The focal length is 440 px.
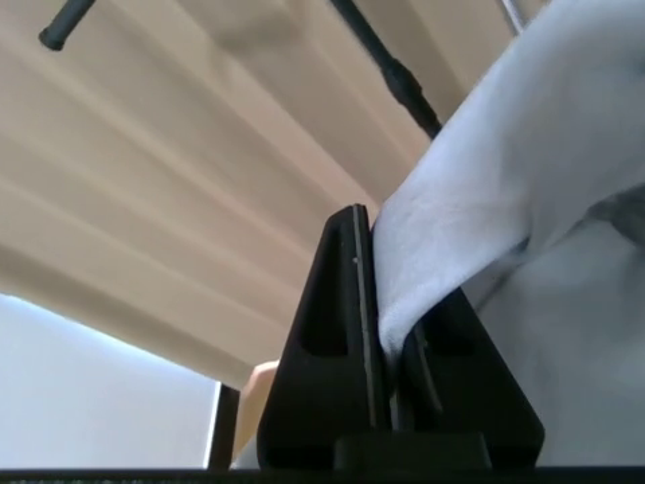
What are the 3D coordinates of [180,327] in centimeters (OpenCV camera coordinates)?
(-44.9, 26.9, 139.2)

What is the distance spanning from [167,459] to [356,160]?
110.7 centimetres

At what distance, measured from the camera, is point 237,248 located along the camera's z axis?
111.1 cm

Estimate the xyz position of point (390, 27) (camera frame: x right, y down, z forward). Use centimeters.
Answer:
(10.8, -34.5, 69.4)

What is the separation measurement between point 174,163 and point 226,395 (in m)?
1.04

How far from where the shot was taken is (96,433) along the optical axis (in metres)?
1.21

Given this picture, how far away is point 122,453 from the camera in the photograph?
124.7cm

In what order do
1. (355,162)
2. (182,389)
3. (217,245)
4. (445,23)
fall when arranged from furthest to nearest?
(182,389)
(217,245)
(355,162)
(445,23)

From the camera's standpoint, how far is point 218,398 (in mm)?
1599

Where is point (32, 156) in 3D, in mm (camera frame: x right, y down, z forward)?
(-587, -173, 898)

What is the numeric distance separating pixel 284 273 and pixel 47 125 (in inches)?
24.64

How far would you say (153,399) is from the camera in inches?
54.68

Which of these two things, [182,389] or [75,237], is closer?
[75,237]

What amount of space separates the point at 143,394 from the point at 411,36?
1.25m

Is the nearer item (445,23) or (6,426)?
(445,23)

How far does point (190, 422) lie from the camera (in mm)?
1471

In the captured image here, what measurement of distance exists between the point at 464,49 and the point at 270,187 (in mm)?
474

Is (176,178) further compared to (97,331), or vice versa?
(97,331)

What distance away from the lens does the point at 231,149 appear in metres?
0.89

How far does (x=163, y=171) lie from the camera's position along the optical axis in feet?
3.02

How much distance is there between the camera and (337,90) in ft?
2.56

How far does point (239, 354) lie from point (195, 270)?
492mm

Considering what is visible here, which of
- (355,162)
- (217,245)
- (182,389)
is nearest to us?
(355,162)
